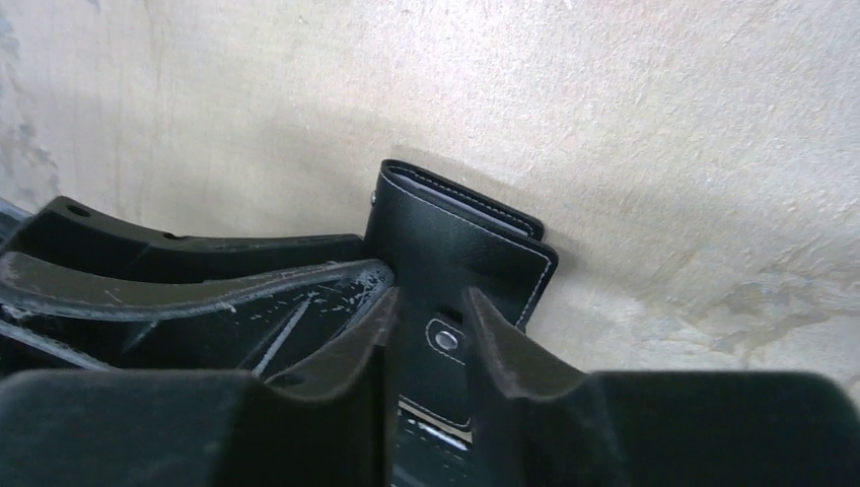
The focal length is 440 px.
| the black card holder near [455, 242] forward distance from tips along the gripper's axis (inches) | 1.0 |
